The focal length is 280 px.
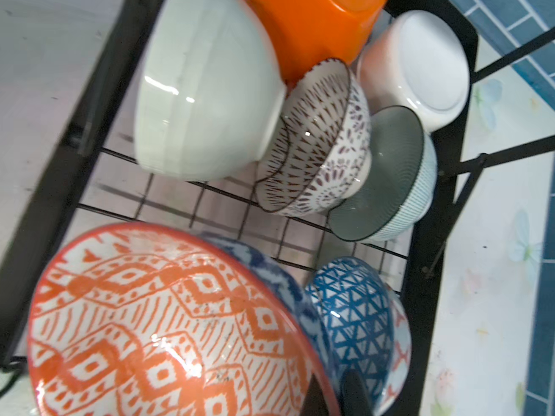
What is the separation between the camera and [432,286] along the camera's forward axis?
9.97 inches

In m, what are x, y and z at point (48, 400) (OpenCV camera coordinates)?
(-0.085, 0.069, 0.125)

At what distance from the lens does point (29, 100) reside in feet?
0.776

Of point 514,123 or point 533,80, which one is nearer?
point 514,123

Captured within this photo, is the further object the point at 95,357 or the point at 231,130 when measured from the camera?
the point at 231,130

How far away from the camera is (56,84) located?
242 mm

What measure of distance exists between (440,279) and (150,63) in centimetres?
26.4

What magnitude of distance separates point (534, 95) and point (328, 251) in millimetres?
472

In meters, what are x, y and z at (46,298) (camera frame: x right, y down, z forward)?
(-0.082, 0.031, 0.120)

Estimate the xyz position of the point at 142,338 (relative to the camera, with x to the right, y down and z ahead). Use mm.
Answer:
(-56, 53, 134)

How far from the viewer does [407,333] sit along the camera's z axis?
18.4cm

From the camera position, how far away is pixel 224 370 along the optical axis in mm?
128

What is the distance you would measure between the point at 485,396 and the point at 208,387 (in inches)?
15.99

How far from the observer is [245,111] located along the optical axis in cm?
16.5

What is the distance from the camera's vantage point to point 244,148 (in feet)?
0.588

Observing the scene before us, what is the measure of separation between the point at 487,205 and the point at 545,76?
273 millimetres

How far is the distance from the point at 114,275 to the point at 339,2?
19.9cm

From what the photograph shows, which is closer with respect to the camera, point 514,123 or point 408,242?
point 408,242

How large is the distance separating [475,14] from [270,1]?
38.7 centimetres

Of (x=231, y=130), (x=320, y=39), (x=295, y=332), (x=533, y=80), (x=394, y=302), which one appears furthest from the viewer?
(x=533, y=80)

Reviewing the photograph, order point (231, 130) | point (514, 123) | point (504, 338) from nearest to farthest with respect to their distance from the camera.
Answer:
point (231, 130) → point (504, 338) → point (514, 123)

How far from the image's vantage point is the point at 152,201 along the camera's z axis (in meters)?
0.246

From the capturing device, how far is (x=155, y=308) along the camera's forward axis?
0.434ft
